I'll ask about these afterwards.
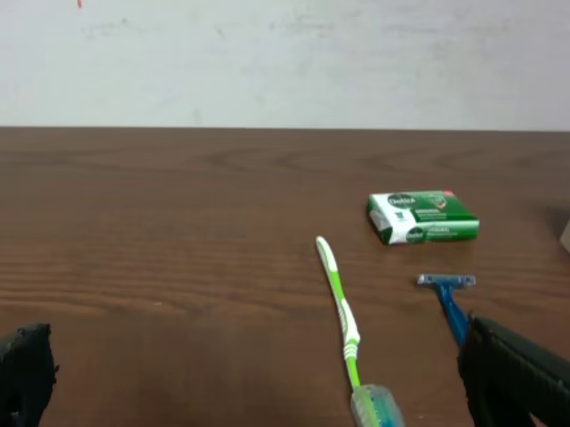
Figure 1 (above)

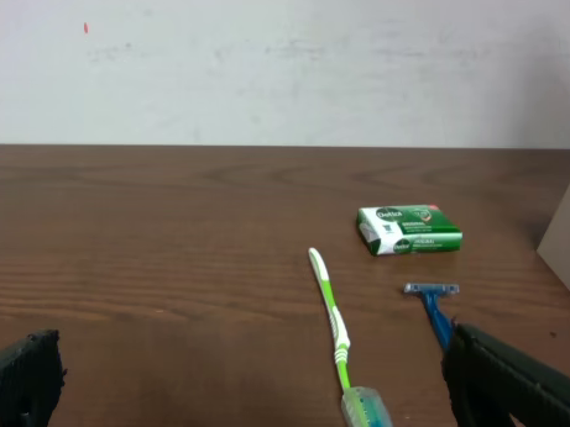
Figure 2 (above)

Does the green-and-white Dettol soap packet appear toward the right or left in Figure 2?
Right
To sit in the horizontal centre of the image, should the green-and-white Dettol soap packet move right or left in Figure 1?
Left
